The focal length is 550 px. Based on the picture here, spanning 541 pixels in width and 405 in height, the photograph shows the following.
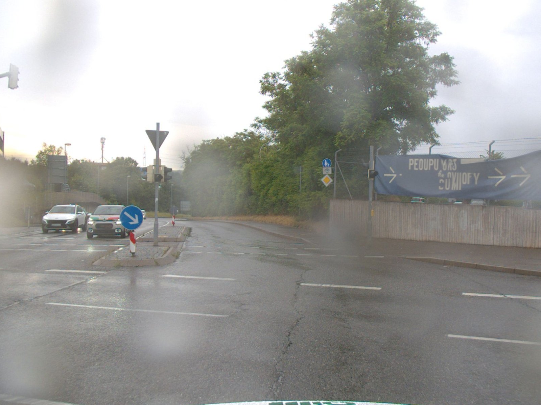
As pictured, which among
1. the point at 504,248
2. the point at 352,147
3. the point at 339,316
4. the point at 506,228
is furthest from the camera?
the point at 352,147

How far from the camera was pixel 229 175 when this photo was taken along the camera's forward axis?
7881 cm

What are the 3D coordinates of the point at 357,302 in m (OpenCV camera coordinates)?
(1.35, 1.49, 8.49)

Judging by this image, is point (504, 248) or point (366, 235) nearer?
point (504, 248)

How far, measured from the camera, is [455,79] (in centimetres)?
2658

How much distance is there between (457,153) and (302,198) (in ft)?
41.0

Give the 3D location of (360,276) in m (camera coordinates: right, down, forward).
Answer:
(1.88, 1.47, 11.41)

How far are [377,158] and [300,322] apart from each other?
1567 cm

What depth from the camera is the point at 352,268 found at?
12.8 meters

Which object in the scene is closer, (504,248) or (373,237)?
(504,248)

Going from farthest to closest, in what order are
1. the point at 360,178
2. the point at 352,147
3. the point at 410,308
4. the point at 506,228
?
the point at 352,147
the point at 360,178
the point at 506,228
the point at 410,308

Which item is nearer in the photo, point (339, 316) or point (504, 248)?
point (339, 316)

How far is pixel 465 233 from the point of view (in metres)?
18.8

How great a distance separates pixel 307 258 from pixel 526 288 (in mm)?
6233

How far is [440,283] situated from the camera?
10.6 meters

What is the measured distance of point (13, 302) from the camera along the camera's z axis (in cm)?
868

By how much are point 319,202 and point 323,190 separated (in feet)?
2.71

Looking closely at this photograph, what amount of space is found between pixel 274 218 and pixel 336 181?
19.1 m

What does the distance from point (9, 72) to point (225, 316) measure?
679 inches

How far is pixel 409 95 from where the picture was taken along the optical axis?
2464 cm

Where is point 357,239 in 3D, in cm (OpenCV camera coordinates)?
(345, 139, 2155)

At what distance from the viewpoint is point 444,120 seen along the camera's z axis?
2536 centimetres

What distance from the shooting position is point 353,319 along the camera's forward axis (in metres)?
7.23
